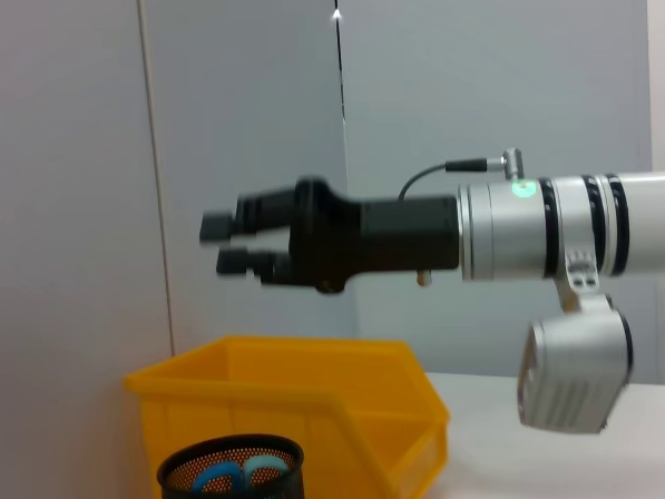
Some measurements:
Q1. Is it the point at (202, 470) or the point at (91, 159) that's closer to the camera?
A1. The point at (202, 470).

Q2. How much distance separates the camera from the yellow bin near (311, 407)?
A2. ~0.460 m.

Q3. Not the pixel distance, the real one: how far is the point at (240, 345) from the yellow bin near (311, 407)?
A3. ~0.191 m.

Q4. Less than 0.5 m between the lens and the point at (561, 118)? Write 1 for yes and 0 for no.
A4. 0

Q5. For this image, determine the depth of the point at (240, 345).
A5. ~0.636 m.

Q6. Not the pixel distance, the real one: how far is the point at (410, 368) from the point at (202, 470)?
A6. ~0.212 m.

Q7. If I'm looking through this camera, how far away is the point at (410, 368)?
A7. ~0.567 m.

